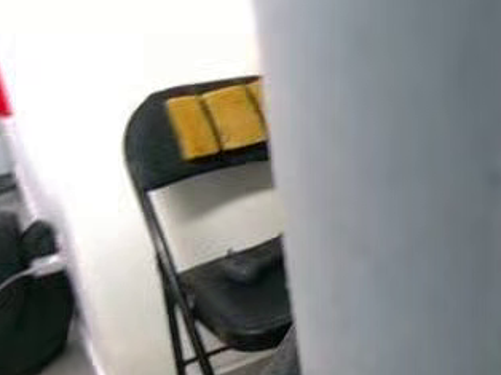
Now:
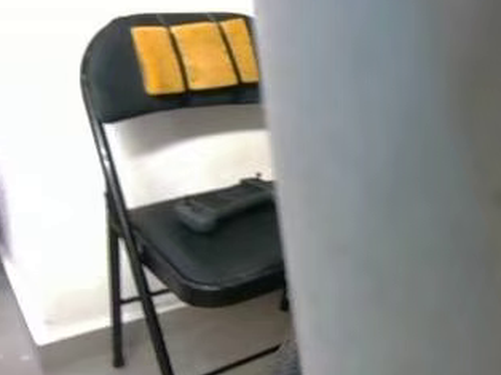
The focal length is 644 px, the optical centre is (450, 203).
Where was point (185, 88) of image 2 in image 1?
[219, 149]
